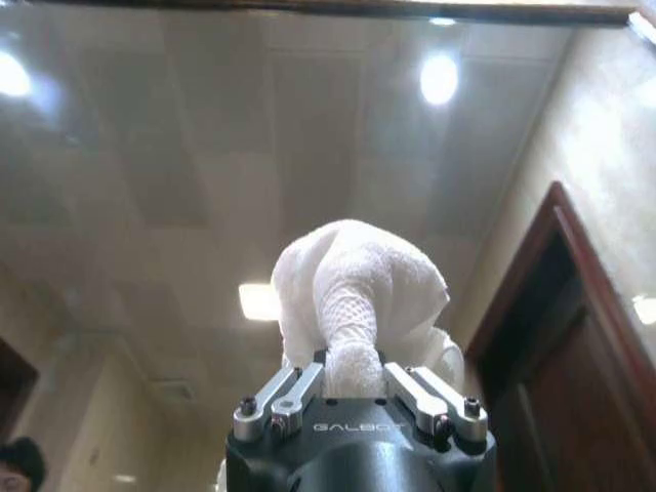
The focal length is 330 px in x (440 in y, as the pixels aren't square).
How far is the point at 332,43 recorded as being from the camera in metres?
0.96

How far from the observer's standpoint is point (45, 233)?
1340 mm

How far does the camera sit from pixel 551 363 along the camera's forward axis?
1152 mm

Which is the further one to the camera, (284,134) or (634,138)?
(284,134)

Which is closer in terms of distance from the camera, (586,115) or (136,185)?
(586,115)

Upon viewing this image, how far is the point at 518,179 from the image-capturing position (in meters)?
1.22

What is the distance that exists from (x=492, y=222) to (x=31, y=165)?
1.74m

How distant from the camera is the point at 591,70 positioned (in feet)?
2.94

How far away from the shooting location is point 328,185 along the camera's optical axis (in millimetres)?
1242

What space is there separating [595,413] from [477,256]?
63.3 centimetres

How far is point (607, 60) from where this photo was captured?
0.85 meters

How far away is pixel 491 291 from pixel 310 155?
0.87 m

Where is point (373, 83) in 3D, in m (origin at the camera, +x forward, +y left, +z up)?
(1.026, -0.125, 0.388)

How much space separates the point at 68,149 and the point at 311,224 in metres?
0.88

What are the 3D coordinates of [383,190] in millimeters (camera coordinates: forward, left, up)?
(1264, -193, 174)

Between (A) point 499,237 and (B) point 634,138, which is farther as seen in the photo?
(A) point 499,237

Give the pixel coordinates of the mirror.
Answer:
(154, 154)

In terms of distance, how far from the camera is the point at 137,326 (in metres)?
1.72

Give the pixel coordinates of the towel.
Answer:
[358,292]
